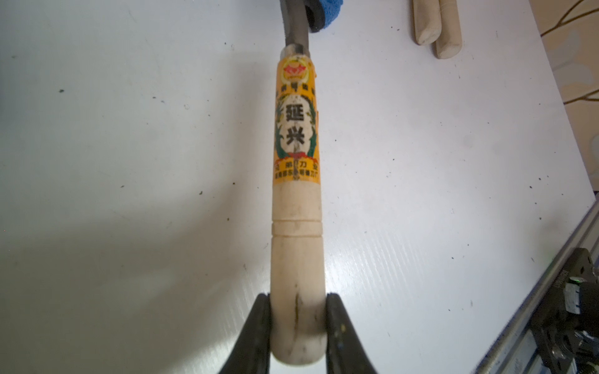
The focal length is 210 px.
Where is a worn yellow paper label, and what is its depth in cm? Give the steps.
Position in the image: (296, 114)
Opposite edges: (295, 55), (296, 180)
Size in the image = √((296 − 295)² + (180 − 55)²) = 125 px
Physical size ≈ 5.4 cm
Depth = focal length × physical size / size in the image = 210 × 5.4 / 125 = 9.1 cm
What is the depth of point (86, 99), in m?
0.109
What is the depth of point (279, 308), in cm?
7.2
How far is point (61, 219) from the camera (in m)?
0.099
